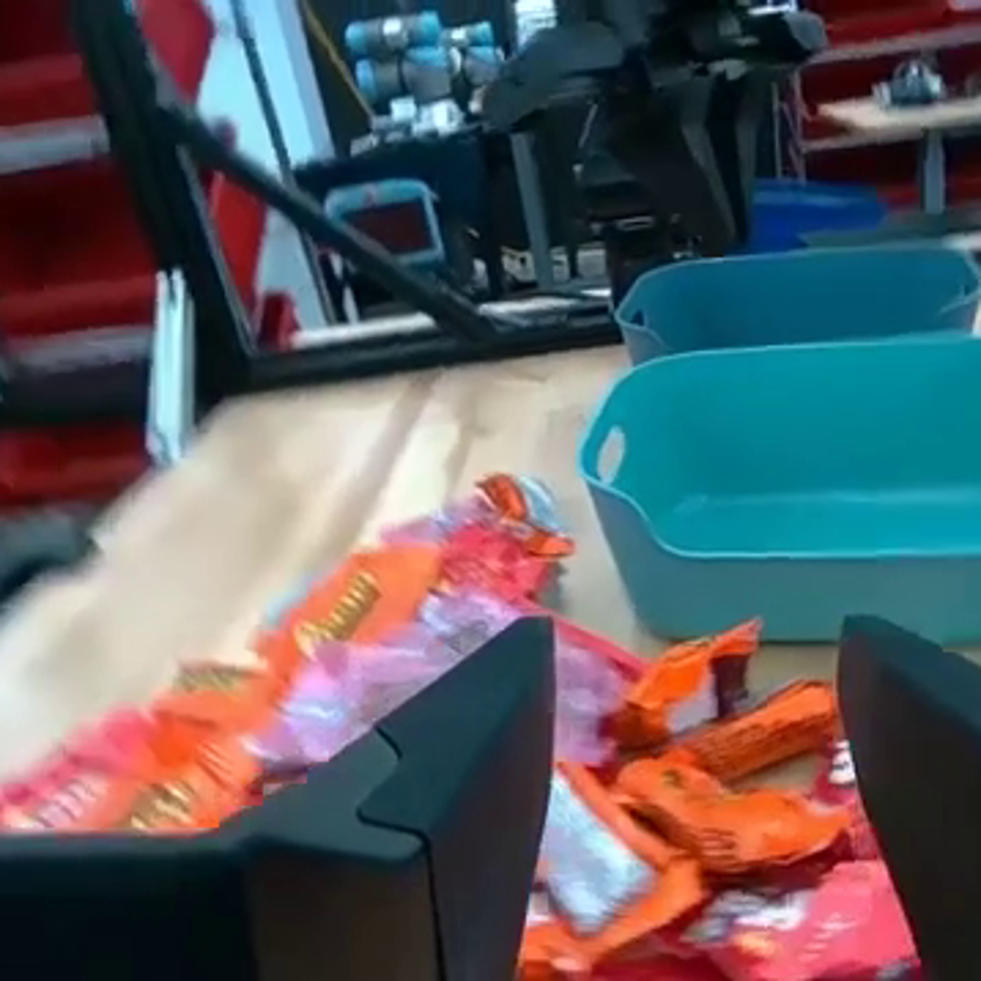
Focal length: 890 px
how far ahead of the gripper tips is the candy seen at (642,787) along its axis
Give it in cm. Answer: Approx. 12.3cm.
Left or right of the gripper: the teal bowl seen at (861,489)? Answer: Right, no doubt.
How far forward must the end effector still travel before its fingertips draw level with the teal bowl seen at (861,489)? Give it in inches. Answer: Roughly 12.7in ahead of the tips.
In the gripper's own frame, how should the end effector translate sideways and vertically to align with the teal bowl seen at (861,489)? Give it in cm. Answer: Move 11.0cm right and 9.7cm down.
